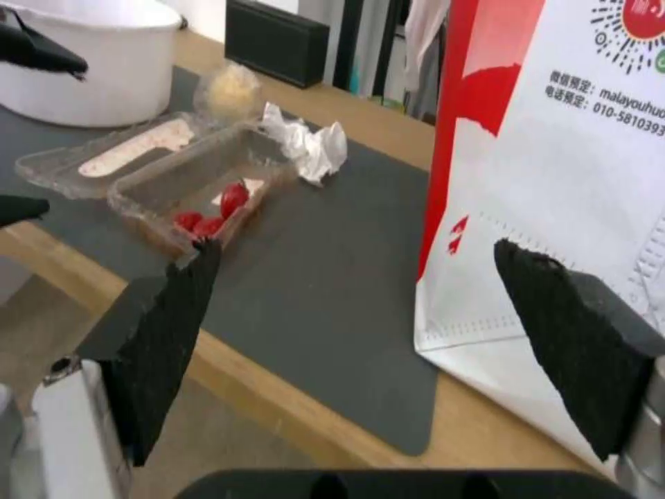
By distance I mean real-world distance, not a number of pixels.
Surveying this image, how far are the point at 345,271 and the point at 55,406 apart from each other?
0.265m

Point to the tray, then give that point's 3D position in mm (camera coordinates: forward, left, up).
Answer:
(188,181), at (346, 148, 52)

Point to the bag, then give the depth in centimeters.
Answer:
(553, 172), 19.6 centimeters

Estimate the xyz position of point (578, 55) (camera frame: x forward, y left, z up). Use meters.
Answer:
(0.182, -0.134, 0.079)

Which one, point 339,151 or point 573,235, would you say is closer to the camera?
point 573,235

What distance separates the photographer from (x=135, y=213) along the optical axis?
26.7 centimetres

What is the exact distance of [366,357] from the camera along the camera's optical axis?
0.256 meters

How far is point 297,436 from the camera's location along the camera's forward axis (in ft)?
0.705

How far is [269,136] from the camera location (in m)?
0.431

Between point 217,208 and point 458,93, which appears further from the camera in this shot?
point 217,208

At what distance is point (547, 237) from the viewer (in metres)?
0.202

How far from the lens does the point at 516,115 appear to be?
0.203 metres

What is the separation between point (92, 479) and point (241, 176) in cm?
35.4

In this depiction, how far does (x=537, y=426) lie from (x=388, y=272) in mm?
156

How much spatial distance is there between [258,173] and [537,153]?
292 mm

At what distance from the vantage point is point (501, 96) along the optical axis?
0.208 metres

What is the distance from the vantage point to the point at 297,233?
345 mm

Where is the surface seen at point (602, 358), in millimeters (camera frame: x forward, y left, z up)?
(82, -66, -20)

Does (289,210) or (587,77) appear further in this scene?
(289,210)
